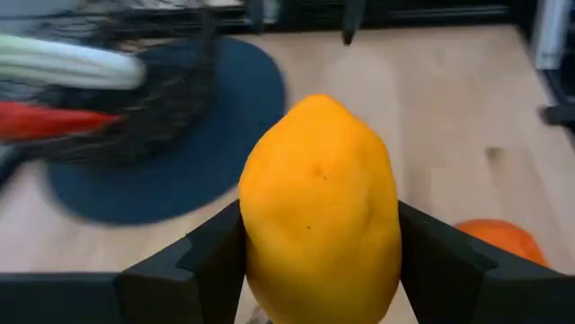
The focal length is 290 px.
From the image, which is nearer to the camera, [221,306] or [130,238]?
[221,306]

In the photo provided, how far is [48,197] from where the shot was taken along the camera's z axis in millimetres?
377

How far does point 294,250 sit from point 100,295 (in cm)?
5.1

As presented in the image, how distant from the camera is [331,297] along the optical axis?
0.082m

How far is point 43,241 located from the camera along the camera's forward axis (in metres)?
0.341

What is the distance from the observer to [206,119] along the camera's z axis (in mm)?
412

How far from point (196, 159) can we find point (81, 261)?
16.9 cm

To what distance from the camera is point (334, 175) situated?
81mm

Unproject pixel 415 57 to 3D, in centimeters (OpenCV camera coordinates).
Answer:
(18.6, -15.9, 42.7)

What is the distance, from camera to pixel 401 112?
1.231 ft

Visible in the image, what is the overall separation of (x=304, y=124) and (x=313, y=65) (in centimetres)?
38.3

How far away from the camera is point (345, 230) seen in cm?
7.9

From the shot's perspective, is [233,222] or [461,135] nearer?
[233,222]

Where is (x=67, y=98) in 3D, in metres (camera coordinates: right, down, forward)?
(-0.353, -0.105, 0.457)

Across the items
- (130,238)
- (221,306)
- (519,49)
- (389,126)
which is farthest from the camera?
(519,49)

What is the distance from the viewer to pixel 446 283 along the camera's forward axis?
0.070 m

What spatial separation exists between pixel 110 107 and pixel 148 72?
3.34 inches

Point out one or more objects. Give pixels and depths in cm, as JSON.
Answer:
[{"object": "yellow lemon", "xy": [320, 216], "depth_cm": 7.9}]
